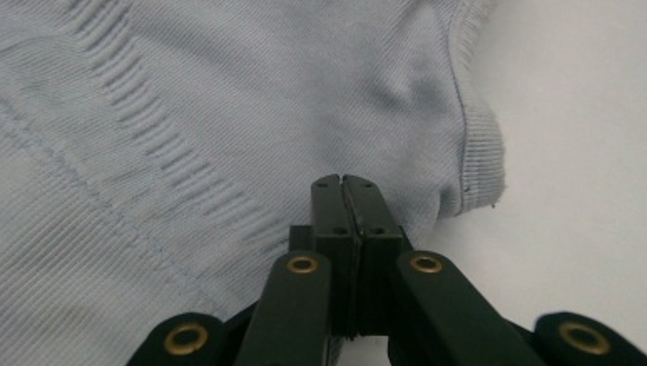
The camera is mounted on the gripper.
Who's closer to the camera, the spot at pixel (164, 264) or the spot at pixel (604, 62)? The spot at pixel (164, 264).
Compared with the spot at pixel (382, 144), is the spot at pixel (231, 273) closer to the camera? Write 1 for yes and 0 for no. 1
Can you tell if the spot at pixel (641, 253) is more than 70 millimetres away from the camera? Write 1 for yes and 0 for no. 1
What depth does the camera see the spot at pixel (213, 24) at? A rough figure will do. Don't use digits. One hundred sixty-two millimetres.
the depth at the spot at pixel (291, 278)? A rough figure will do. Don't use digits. Sixty-seven millimetres.
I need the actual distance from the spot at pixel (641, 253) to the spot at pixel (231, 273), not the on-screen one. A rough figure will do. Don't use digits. One hundred forty-six millimetres.
